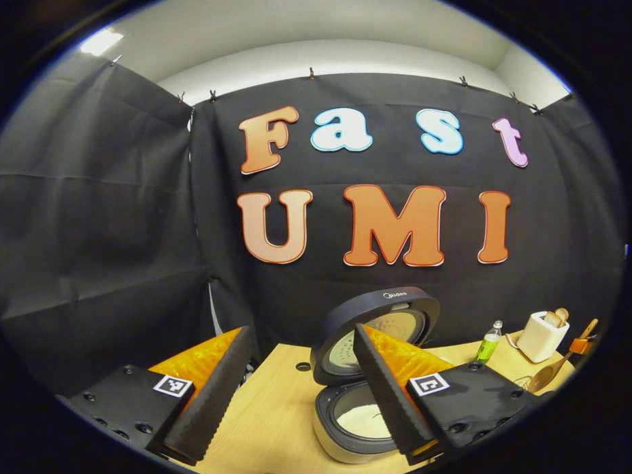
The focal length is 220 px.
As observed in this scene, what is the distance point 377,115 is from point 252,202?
2.080 feet

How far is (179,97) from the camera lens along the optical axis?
71.0 centimetres

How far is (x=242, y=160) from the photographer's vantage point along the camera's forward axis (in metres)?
0.813

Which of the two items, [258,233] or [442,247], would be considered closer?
[442,247]

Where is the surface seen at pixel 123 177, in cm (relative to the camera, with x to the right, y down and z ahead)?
(-64.9, -23.6, 49.4)

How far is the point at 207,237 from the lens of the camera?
2.890ft

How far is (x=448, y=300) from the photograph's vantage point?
2.244 feet

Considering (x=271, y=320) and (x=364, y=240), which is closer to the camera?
(x=364, y=240)

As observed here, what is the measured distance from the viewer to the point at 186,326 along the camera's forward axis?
71.8cm

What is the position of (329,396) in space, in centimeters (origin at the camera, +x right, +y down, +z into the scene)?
(3.5, 34.5, 31.0)

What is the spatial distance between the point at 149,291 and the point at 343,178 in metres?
0.832

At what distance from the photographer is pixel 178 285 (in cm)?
72.5

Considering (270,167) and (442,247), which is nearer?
(442,247)

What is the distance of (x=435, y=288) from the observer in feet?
2.281

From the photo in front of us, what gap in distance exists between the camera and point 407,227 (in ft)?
2.290

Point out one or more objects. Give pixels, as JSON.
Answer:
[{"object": "rice cooker", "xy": [352, 424]}]

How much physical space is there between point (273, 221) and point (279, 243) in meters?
0.099

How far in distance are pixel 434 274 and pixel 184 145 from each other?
1.233 metres
